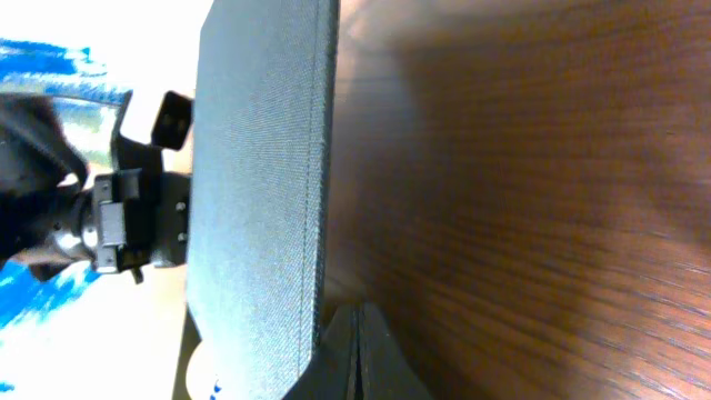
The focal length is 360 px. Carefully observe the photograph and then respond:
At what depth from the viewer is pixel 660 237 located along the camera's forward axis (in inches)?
4.37

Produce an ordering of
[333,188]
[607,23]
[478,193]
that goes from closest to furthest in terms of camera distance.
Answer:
[607,23]
[478,193]
[333,188]

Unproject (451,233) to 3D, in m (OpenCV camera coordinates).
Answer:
(0.048, 0.017, 0.175)

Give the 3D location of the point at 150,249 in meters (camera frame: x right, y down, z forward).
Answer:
(-0.138, 0.035, 0.246)

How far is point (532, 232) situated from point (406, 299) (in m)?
0.08

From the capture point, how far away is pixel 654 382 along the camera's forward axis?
107 millimetres

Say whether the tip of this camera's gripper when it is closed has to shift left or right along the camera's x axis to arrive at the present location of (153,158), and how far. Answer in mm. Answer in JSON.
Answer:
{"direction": "left", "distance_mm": 146}

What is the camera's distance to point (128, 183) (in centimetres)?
22.9

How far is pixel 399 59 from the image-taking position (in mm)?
228

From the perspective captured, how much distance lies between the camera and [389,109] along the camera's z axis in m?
0.23

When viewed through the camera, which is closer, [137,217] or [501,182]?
[501,182]

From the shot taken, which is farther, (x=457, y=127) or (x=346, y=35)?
(x=346, y=35)

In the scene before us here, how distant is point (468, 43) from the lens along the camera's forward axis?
0.18 m

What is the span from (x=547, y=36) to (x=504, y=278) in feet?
0.34

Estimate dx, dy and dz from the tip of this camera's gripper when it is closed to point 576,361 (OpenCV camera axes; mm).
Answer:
(78, 22, 29)

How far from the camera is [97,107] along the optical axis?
0.93 metres

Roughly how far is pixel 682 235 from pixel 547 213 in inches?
1.60

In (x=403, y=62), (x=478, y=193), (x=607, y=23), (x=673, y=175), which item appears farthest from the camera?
(x=403, y=62)

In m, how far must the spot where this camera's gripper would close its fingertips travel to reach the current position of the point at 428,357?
0.10

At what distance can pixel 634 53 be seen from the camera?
0.12 m

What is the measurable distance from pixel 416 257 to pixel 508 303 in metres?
0.06

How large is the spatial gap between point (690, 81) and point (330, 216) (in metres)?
0.20

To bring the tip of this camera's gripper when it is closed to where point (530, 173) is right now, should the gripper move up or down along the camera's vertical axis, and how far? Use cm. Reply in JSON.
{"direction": "up", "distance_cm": 4.5}

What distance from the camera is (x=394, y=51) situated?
0.23m

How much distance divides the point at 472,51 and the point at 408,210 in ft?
0.29

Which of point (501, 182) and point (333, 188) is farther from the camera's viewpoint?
point (333, 188)

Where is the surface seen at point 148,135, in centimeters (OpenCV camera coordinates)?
(-14.3, -4.4, 25.1)
